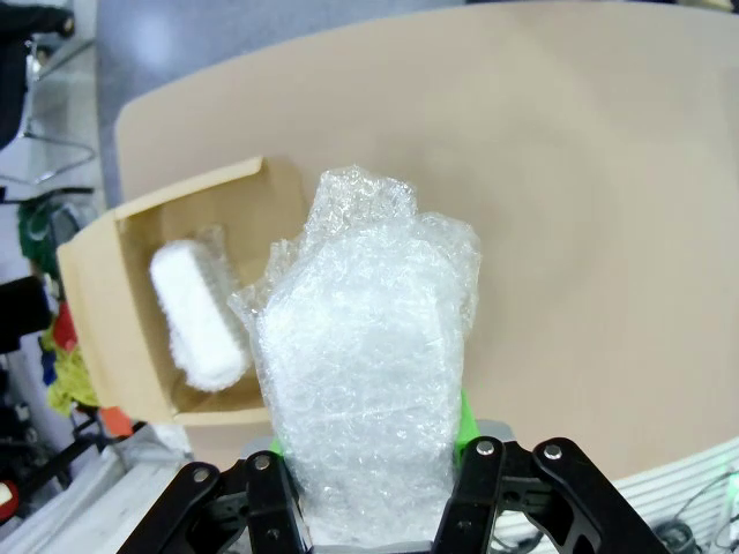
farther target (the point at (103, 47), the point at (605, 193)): point at (103, 47)
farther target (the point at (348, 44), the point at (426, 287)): point at (348, 44)
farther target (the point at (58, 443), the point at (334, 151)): point at (58, 443)
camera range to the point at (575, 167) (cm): 39.3
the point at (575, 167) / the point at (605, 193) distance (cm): 4.4
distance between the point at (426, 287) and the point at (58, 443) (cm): 252.0
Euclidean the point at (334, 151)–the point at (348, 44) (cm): 12.2
